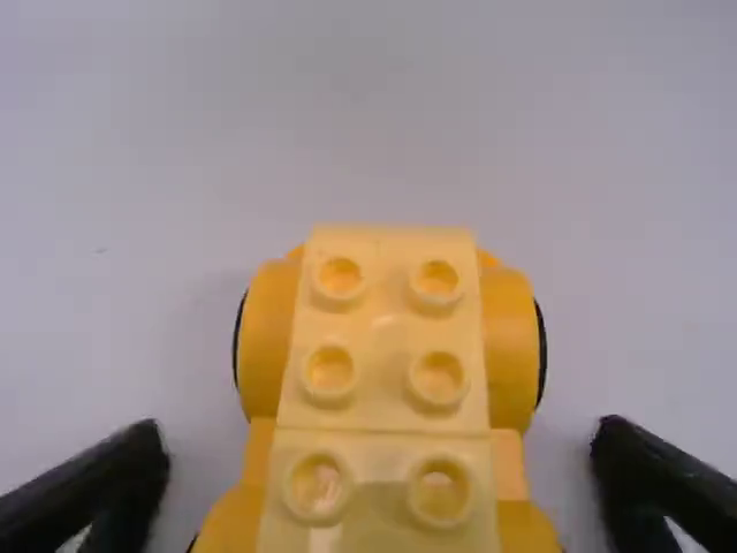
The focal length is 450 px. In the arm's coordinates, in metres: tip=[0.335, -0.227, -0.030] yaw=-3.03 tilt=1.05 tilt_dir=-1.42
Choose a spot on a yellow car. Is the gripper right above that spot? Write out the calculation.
Yellow car: at (387, 380)
Going straight down, the gripper lands at: (380, 444)
Offset right in the picture ≈ 0.003 m
Offset up in the picture ≈ 0.002 m
Picture right, in the arm's axes = (cos(yaw), sin(yaw)) = (cos(-3.03), sin(-3.03)) = (-0.994, -0.111)
Picture up, in the arm's axes = (-sin(yaw), cos(yaw)) = (0.111, -0.994)
Move = offset right × picture right + offset up × picture up = 0.003 × (-0.994, -0.111) + 0.002 × (0.111, -0.994) = (-0.003, -0.002) m
Target = tip + move = (0.335, -0.227) + (-0.003, -0.002) = (0.332, -0.229) m
Length of the move = √((-0.003)² + (-0.002)²) = 0.004 m
Lined up (within 0.02 m)? 0.004 < 0.02, so yes
